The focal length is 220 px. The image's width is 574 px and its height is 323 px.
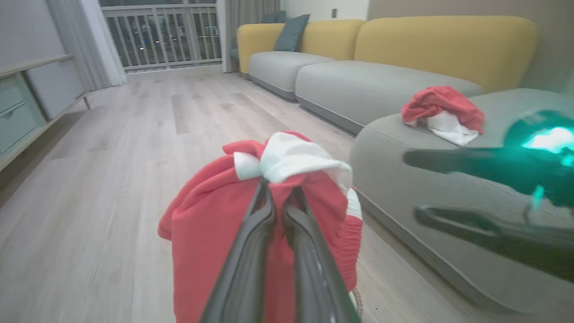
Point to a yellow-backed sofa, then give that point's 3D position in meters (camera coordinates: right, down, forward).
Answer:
[448,45], at (1.077, -0.719, 1.395)

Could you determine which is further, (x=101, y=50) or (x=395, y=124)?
(x=101, y=50)

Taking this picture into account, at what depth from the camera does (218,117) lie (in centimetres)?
185.7

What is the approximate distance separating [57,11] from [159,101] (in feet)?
5.927

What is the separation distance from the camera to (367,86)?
1227 mm

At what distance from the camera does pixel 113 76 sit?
10.400ft

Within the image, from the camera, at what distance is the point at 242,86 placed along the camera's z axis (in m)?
2.852

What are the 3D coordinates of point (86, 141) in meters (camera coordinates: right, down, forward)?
(-1.413, -0.094, 1.518)

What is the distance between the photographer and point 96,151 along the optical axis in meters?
1.366

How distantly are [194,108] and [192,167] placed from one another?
1.138m

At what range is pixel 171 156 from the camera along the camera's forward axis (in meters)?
1.286

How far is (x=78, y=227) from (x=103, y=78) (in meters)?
3.249

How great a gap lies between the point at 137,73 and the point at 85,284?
12.343 ft

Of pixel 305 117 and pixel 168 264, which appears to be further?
pixel 305 117

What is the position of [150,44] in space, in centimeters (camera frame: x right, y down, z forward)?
(-224.5, -182.8, 357.9)

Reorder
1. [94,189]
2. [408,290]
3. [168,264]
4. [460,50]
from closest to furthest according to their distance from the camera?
[408,290]
[168,264]
[94,189]
[460,50]

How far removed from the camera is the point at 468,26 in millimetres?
1284

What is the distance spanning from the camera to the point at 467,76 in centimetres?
132.9
